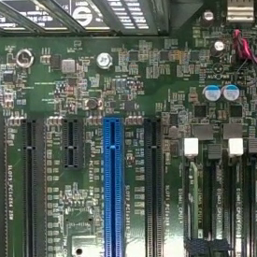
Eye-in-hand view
Judging from the image, how far is pixel (230,176) from pixel (28,42)?
[A] 6cm
[B] 13cm
[C] 3cm
=> B
Judge whether pixel (105,141) lies more than 40cm away from the camera.
[A] No
[B] Yes
=> A
What depth would a depth sensor at the camera report for pixel (174,95)?
[A] 19cm
[B] 11cm
=> A
How far is pixel (230,176) from where the picture was taken?
[A] 56cm
[B] 32cm
[C] 19cm
=> C
Let me know the depth of pixel (204,100).
[A] 41cm
[B] 19cm
[C] 4cm
[D] 9cm
=> B
Taking depth into account, what's the distance between pixel (204,100) and pixel (105,141)?
[A] 6cm
[B] 3cm
[C] 8cm
[D] 4cm
=> A
Could you estimate how far pixel (233,84) is from the camera?
[A] 9cm
[B] 35cm
[C] 18cm
[D] 5cm
=> C
